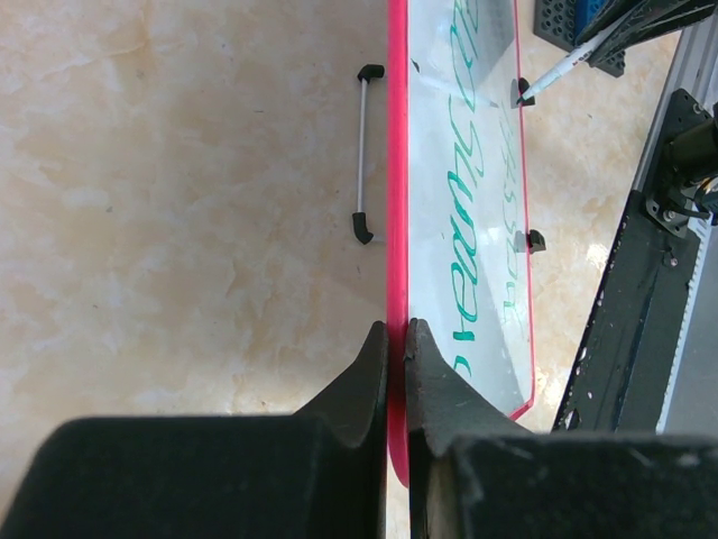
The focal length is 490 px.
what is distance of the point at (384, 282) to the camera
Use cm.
about 39.5 centimeters
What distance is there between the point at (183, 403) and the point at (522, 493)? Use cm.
about 33.2 centimeters
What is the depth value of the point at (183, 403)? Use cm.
about 32.8 centimeters
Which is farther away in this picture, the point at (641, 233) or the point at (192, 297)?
the point at (641, 233)
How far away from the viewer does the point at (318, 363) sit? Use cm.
about 36.4 centimeters
